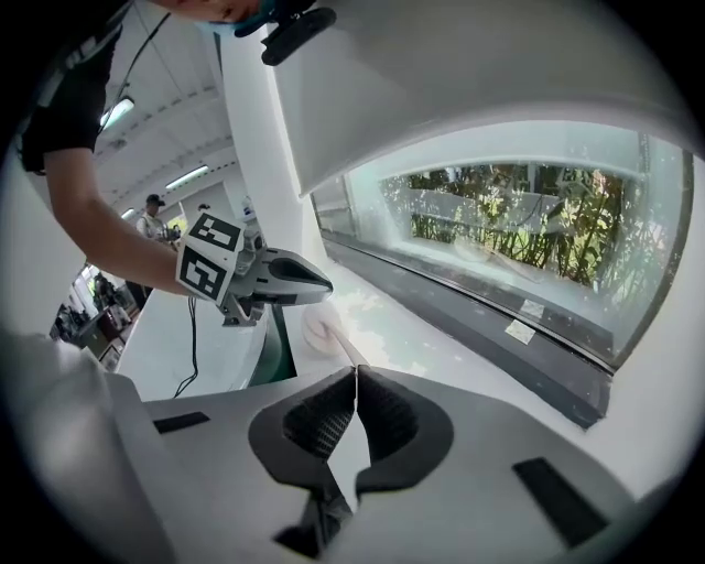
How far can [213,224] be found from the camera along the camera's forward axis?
0.498 ft

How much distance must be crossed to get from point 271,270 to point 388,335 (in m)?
0.25

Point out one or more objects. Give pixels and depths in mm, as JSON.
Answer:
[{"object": "dark sill", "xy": [496, 321], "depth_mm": 226}]

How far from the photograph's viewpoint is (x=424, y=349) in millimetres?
277

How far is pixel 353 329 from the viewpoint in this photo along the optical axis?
366 mm

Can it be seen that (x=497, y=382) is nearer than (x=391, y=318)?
Yes

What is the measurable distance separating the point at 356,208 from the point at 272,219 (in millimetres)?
402

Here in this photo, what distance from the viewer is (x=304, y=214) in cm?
62.0

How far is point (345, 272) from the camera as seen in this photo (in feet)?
2.06

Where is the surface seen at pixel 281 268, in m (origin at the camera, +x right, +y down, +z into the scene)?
(-0.105, -0.024, 0.233)

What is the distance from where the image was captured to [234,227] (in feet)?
0.56

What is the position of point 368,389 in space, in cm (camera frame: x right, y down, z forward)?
(0.9, 6.2, 8.9)

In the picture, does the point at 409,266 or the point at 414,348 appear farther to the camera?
the point at 409,266

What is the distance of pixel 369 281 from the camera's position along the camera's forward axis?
0.51 meters

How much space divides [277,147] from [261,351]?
64.7cm

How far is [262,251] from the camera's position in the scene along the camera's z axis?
8.61 inches

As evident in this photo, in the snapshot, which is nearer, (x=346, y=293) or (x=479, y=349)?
(x=479, y=349)

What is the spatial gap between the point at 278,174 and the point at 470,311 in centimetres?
71.1
